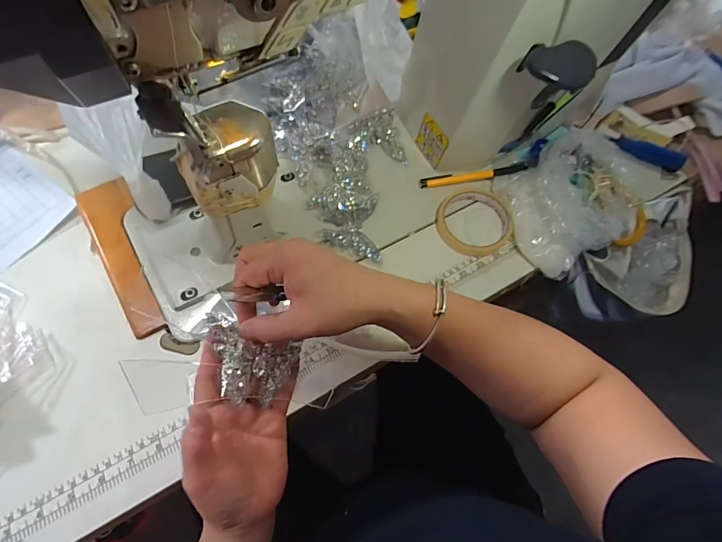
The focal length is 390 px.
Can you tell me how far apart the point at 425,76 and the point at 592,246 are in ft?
0.890

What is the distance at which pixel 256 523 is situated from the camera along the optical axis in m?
0.288

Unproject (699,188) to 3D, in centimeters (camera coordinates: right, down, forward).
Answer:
(49.6, -12.1, 57.8)

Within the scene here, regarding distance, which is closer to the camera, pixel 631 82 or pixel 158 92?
pixel 158 92

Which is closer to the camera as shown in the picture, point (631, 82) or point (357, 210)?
point (357, 210)

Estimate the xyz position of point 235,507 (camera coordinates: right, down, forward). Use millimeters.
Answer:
(-89, 167, 278)

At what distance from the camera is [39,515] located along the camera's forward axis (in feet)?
1.108

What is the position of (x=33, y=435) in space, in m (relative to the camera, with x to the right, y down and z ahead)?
(-0.303, 0.152, 0.365)

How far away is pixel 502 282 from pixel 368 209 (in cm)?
18.3

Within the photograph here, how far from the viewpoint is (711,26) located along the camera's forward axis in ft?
2.123

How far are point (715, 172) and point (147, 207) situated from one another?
0.731 metres

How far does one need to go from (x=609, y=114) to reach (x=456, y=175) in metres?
0.284

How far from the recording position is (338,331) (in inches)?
11.02

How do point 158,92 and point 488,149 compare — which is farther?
point 488,149

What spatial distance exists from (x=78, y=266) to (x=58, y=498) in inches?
9.09

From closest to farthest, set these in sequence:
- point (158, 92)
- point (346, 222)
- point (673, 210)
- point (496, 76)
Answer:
point (158, 92), point (496, 76), point (346, 222), point (673, 210)

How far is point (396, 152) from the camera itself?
510 mm

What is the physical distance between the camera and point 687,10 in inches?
26.65

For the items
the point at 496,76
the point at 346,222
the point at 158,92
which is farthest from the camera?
the point at 346,222

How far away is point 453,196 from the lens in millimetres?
494

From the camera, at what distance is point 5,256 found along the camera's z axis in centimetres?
44.3

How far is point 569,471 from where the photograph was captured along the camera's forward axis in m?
0.290

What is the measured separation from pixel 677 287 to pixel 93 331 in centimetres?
71.2
